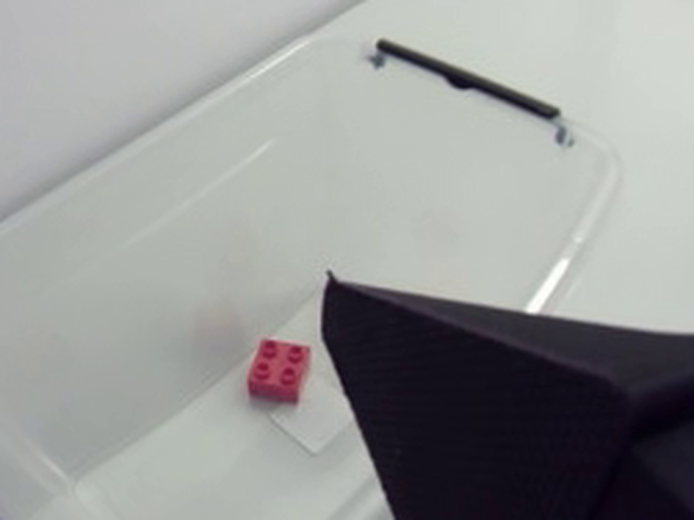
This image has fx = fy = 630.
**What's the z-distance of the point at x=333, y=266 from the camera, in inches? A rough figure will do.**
Around 17 in.

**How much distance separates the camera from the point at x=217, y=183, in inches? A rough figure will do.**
Around 12 in.

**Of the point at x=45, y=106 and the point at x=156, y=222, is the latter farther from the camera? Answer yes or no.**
No.

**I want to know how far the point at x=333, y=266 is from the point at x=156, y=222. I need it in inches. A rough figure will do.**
Around 7 in.

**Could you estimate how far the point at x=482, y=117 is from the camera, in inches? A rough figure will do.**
Around 12 in.

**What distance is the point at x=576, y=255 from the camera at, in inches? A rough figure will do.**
Around 9 in.

